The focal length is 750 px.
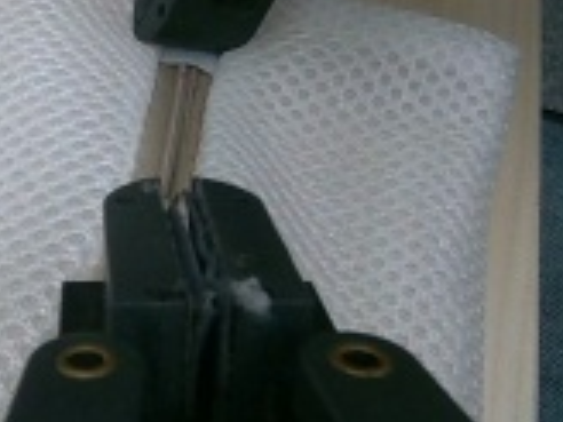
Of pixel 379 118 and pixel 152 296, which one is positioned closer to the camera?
pixel 152 296

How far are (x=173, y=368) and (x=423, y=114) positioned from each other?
107 millimetres

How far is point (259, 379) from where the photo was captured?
0.258ft

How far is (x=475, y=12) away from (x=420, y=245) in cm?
7.8

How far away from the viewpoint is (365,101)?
0.169m

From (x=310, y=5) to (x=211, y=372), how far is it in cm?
11.8

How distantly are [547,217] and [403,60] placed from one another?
9.9 cm

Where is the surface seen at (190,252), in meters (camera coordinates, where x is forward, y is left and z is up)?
(0.088, 0.011, -0.005)

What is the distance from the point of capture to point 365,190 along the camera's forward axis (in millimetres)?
158

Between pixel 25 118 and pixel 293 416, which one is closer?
pixel 293 416

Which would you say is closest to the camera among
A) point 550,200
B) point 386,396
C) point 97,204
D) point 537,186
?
point 386,396

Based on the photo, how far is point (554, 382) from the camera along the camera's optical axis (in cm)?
23.3

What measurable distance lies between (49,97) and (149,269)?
8.5 cm

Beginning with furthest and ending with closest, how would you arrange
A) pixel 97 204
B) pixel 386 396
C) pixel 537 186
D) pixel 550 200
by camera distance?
pixel 550 200 > pixel 537 186 > pixel 97 204 > pixel 386 396

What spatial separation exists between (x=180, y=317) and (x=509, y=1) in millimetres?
160

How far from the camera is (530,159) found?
181 mm

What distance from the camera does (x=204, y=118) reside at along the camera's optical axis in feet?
0.524

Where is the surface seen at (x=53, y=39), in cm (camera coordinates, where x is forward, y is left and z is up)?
(16.0, 5.1, 3.9)

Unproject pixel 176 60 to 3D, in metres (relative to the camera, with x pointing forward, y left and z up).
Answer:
(0.165, 0.023, 0.034)

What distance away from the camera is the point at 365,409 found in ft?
0.220

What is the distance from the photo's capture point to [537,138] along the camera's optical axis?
184 mm

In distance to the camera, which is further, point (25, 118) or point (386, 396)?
point (25, 118)

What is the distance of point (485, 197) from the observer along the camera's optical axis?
166 mm
